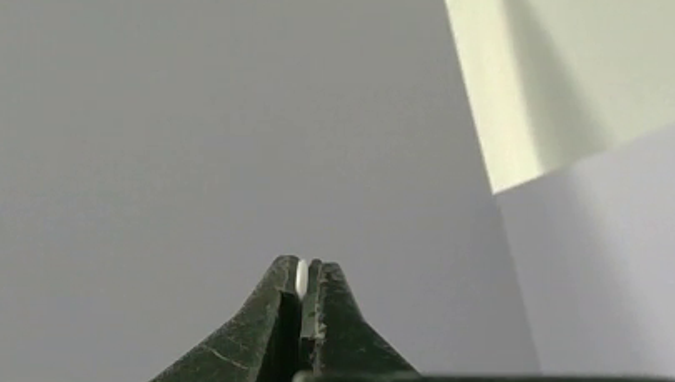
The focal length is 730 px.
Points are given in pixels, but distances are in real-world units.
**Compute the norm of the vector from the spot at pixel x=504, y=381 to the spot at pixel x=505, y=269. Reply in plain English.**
The distance of the spot at pixel x=504, y=381 from the spot at pixel x=505, y=269 is about 28.4 inches.

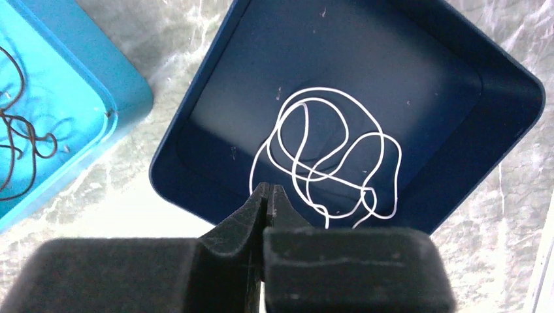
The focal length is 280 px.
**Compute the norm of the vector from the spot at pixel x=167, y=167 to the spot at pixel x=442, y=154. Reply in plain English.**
The distance of the spot at pixel x=167, y=167 from the spot at pixel x=442, y=154 is about 8.3 inches.

